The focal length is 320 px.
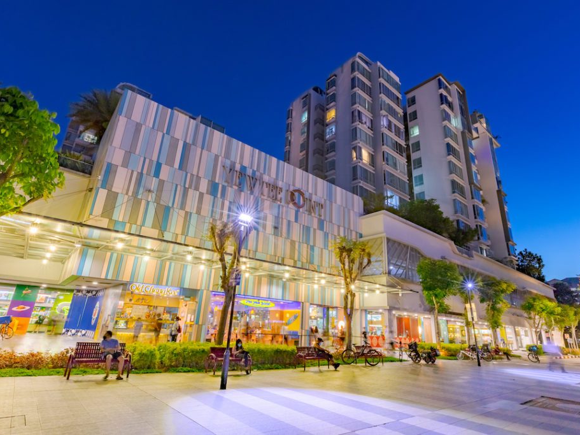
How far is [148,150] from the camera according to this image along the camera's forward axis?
20.0m

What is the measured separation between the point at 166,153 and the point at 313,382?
1661 centimetres

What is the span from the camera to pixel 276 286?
23.5 meters

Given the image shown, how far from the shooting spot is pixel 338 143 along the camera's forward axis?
159 ft

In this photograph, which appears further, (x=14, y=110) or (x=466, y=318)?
(x=466, y=318)

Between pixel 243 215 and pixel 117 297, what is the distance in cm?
1107

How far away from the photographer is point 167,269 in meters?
18.8

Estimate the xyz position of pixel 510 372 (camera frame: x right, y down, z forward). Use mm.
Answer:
(10990, 7719, 15619)

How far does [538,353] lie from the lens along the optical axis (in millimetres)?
33797

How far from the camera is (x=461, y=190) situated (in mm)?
50225

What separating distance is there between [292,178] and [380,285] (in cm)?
1154

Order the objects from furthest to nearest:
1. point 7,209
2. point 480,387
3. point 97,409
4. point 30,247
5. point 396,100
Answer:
point 396,100 → point 30,247 → point 480,387 → point 7,209 → point 97,409

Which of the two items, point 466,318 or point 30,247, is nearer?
point 30,247

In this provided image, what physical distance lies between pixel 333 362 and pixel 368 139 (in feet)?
130

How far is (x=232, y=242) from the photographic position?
64.6 feet

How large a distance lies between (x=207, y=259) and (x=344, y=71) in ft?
152

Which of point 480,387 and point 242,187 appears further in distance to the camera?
point 242,187

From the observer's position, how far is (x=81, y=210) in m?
18.9

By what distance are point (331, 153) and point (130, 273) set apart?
3763 centimetres

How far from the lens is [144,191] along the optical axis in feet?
63.5

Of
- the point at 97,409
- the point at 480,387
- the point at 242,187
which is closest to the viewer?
the point at 97,409

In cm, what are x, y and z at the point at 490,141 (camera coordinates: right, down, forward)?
(4288, -1620, 6717)

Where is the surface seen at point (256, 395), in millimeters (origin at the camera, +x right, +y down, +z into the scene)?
(-839, 4527, 8099)
